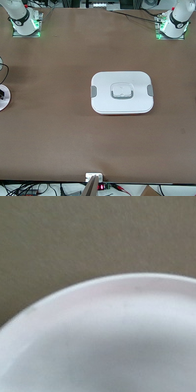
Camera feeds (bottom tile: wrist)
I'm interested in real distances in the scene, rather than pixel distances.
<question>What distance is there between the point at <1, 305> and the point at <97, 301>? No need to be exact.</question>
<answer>5 cm</answer>
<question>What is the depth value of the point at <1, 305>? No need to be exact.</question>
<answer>19 cm</answer>
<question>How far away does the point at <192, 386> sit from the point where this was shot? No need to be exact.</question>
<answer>18 cm</answer>
